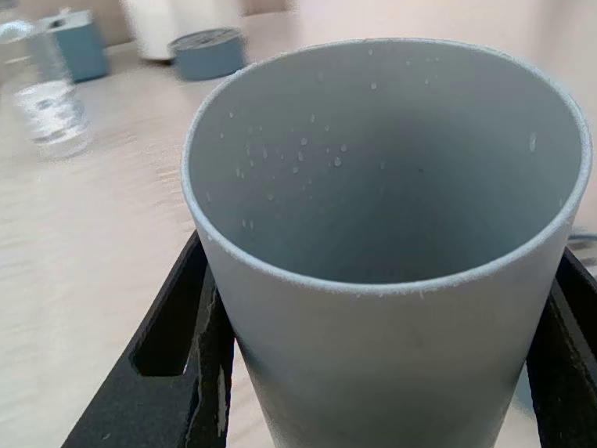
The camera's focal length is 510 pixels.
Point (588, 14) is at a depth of 255 millimeters.
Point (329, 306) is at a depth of 66 millimeters.
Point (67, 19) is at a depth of 909 millimeters.
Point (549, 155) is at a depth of 91 millimeters.
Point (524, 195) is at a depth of 103 millimeters.
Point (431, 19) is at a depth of 246 millimeters.
